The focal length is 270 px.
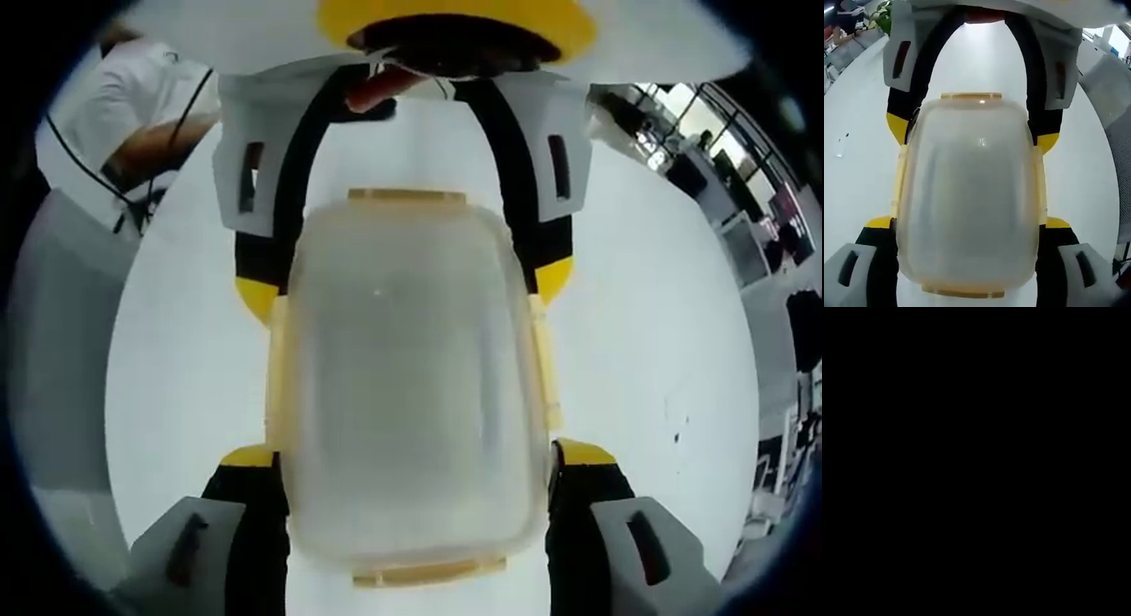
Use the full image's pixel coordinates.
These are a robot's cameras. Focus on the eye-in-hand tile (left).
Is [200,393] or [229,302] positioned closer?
[200,393]

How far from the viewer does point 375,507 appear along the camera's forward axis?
0.416 ft

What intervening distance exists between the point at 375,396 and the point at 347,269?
0.279ft

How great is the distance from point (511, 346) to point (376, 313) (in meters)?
0.090

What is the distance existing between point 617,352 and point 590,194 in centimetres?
20.8

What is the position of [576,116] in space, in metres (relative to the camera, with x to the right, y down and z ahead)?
(0.049, -0.061, 0.055)

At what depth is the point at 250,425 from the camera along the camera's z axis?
5.69 inches

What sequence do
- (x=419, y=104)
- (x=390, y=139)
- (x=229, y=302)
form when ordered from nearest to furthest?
(x=229, y=302) → (x=390, y=139) → (x=419, y=104)

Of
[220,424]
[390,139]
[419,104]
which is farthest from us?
[419,104]

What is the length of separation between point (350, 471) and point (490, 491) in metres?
0.083

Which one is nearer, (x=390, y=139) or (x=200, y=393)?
(x=200, y=393)

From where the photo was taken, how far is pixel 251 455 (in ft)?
0.271

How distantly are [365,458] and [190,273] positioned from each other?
21.0 centimetres

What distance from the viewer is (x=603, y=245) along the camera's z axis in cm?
23.7

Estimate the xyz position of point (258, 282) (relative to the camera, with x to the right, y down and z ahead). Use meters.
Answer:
(-0.070, -0.015, 0.107)

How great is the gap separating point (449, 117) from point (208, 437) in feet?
1.415

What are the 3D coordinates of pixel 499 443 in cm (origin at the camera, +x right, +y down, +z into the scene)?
(5.2, 7.7, 14.6)

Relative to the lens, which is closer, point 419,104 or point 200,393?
point 200,393

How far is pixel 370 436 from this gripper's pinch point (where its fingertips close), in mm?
42

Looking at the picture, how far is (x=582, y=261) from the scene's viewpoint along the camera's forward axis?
0.732 ft

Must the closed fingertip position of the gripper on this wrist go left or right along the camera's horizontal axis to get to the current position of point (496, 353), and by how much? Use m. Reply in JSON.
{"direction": "right", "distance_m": 0.041}

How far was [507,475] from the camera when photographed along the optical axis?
13.8 cm

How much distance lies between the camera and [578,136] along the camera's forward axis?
0.060 metres

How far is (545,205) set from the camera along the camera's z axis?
83 millimetres

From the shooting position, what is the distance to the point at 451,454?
0.469 ft

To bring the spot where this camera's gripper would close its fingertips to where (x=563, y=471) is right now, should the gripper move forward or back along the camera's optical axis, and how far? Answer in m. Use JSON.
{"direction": "back", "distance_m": 0.053}

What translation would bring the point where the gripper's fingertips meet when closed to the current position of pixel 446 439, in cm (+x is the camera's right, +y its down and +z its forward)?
(0.7, 1.7, 1.9)
